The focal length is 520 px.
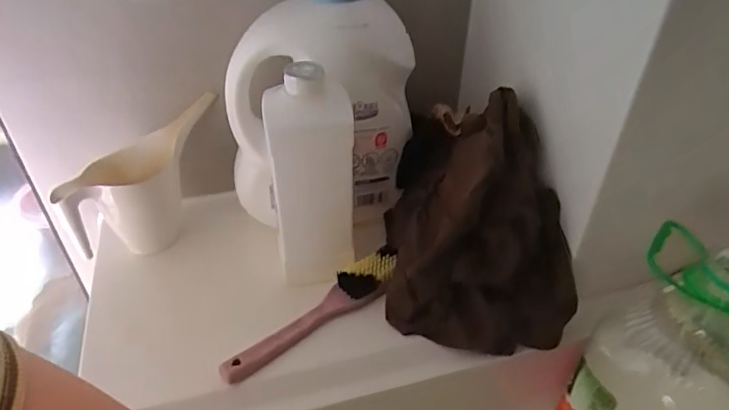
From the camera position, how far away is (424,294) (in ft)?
1.660

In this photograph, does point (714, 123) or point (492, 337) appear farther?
point (492, 337)

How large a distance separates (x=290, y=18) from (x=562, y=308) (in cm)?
38.9

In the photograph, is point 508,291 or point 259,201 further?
point 259,201

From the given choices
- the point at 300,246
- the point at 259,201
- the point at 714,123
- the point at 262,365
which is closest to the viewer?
the point at 714,123

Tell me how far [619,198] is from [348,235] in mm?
258

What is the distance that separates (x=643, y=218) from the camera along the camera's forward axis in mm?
479

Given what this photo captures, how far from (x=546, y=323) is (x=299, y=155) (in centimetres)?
28.8

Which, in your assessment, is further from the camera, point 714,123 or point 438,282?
point 438,282

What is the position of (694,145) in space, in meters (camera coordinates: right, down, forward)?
(0.268, -0.049, 0.425)

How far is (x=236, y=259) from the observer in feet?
1.986

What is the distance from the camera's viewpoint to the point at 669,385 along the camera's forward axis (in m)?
0.412

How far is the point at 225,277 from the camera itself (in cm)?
60.1

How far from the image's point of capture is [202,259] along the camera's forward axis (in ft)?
1.986

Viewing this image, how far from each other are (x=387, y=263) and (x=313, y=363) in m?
0.132

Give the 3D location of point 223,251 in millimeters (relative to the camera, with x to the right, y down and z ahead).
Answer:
(-164, 54, 608)

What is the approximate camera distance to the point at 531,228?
0.500 meters

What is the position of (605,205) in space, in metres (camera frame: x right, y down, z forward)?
(0.215, 0.000, 0.465)

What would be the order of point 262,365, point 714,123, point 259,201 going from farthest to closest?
point 259,201 > point 262,365 > point 714,123

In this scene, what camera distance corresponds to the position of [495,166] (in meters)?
0.477

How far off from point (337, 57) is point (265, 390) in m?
0.328

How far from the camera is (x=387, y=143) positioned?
568 mm

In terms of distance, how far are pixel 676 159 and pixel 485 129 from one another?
0.169 metres
